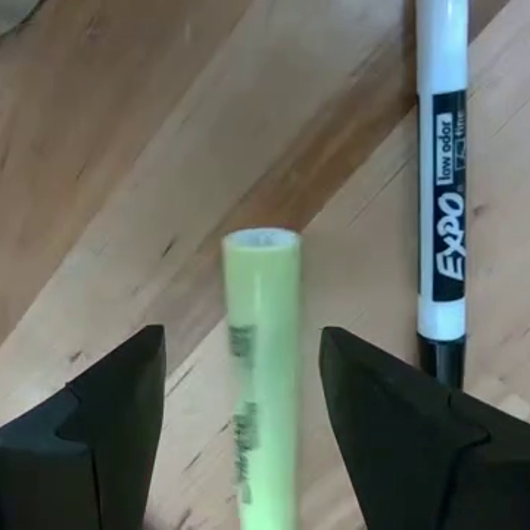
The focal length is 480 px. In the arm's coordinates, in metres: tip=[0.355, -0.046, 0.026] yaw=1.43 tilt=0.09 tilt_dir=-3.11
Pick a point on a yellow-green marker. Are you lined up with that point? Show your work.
Yellow-green marker: at (262, 367)
Spot straight below the gripper: (249, 339)
Error right in the picture ≈ 0.003 m
Error up in the picture ≈ -0.008 m
Picture right, in the arm's axes = (cos(yaw), sin(yaw)) = (cos(1.43), sin(1.43)) = (0.140, 0.990)
Picture up, in the arm's axes = (-sin(yaw), cos(yaw)) = (-0.990, 0.140)
Move = error right · picture right + error up · picture up = 0.003 · (0.140, 0.990) + (-0.008) · (-0.990, 0.140) = (0.008, 0.002) m
Goal = tip + move = (0.355, -0.046) + (0.008, 0.002) = (0.363, -0.044) m
Length of the move = √(0.008² + 0.002²) = 0.008 m
Lined up (within 0.02 m)? 0.008 < 0.02, so yes
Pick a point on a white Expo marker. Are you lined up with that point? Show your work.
White Expo marker: at (440, 175)
Spot straight below the gripper: (249, 339)
Error right in the picture ≈ 0.042 m
Error up in the picture ≈ 0.039 m
Picture right, in the arm's axes = (cos(yaw), sin(yaw)) = (cos(1.43), sin(1.43)) = (0.140, 0.990)
Picture up, in the arm's axes = (-sin(yaw), cos(yaw)) = (-0.990, 0.140)
Move = error right · picture right + error up · picture up = 0.042 · (0.140, 0.990) + 0.039 · (-0.990, 0.140) = (-0.033, 0.047) m
Goal = tip + move = (0.355, -0.046) + (-0.033, 0.047) = (0.322, 0.001) m
Length of the move = √((-0.033)² + 0.047²) = 0.057 m
Lined up (within 0.02 m)? 0.057 ≥ 0.02, so no
